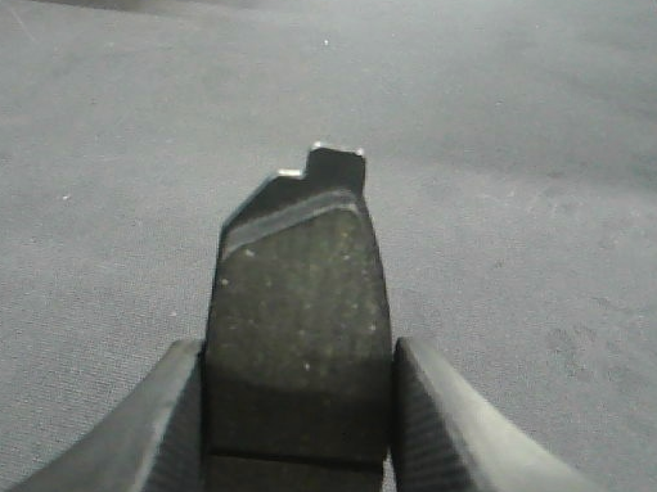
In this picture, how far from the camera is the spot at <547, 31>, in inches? approx. 35.1 inches
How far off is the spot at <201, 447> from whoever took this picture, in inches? approx. 4.6 inches
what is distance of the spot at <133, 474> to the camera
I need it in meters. approx. 0.074 meters
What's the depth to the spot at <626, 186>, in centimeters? approx. 61.0 centimeters
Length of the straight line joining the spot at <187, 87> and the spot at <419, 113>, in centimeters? approx. 26.9 centimeters
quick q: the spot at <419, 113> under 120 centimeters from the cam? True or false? true
